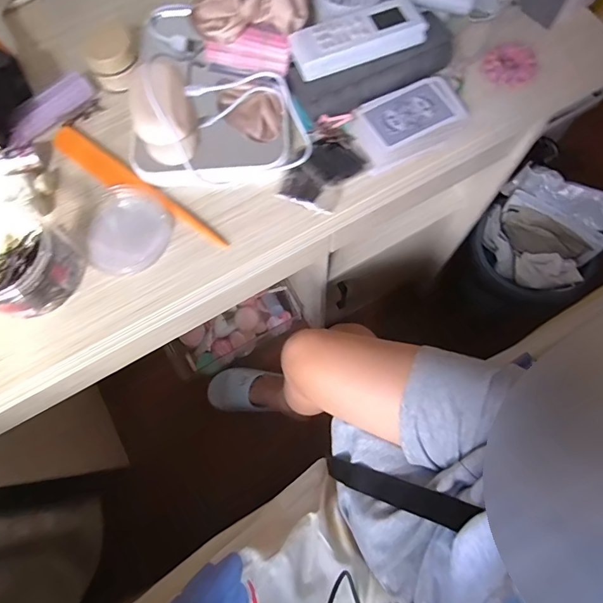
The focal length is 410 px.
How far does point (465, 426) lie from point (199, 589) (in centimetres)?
39.8

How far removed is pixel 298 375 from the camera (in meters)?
0.539

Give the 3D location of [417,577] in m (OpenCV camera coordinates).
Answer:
(0.129, 0.308, 0.456)

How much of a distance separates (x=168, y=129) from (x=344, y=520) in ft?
1.698

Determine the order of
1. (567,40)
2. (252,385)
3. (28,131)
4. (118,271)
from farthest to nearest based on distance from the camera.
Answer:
(252,385), (567,40), (28,131), (118,271)

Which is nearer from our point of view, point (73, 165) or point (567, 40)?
point (73, 165)

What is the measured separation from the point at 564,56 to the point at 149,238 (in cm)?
51.4

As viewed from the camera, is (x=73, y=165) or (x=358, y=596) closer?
(x=73, y=165)

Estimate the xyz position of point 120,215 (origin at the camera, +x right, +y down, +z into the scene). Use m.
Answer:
(-0.169, -0.080, 0.389)

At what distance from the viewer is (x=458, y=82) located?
432 mm

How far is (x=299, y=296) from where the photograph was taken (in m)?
0.976

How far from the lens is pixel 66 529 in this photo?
0.734 meters

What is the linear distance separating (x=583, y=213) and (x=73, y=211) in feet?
2.908

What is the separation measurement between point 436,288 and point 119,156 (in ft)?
3.094

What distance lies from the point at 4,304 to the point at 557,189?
92.1cm

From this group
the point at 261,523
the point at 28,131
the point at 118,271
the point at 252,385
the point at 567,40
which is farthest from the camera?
the point at 252,385

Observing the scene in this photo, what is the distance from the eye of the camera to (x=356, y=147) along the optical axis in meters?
0.402

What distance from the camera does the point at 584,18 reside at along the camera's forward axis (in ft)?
1.503

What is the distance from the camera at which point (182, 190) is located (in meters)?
0.398

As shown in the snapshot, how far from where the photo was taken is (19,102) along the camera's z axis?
15.76 inches

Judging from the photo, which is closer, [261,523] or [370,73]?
[370,73]

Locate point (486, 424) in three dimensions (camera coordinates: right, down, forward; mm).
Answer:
(211, 140, 469)

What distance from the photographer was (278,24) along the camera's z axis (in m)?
0.389
